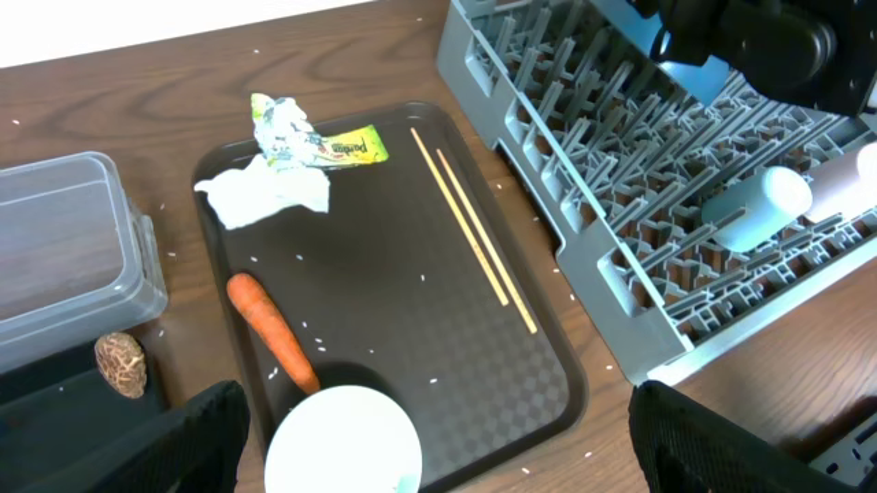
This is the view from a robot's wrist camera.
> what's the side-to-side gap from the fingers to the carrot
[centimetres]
17.6 cm to the left.
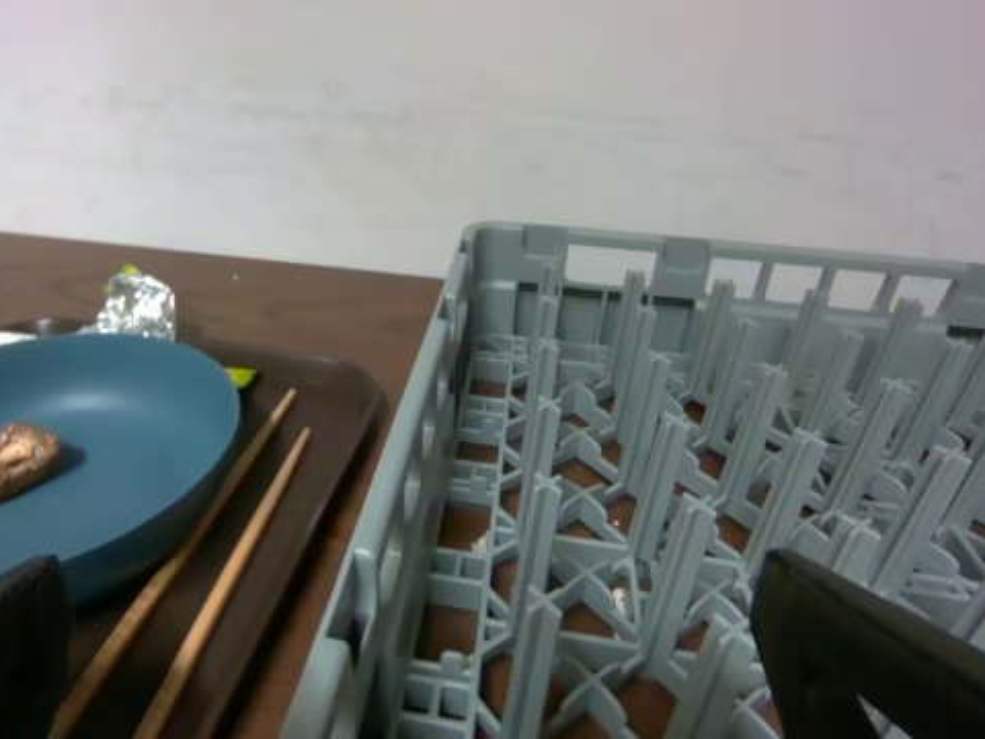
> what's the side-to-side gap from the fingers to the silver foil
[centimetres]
20.1 cm to the left.
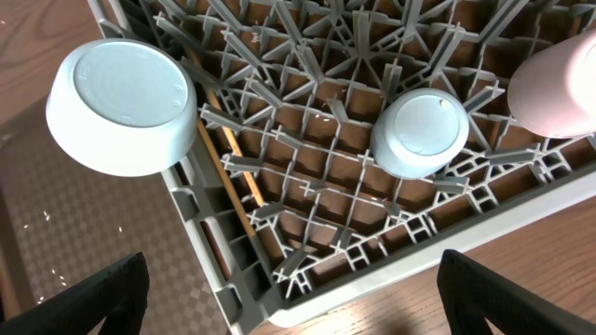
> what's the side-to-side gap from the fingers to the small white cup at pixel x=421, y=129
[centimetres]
8.8 cm to the right.
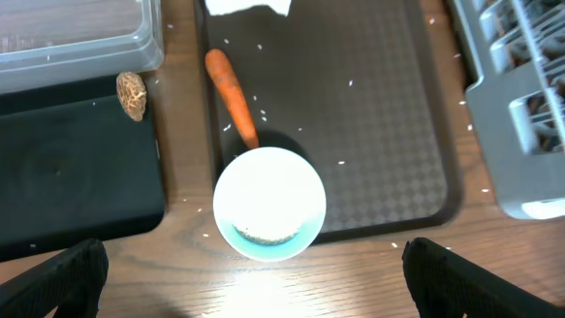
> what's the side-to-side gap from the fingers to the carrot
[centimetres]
4.5 cm to the left.
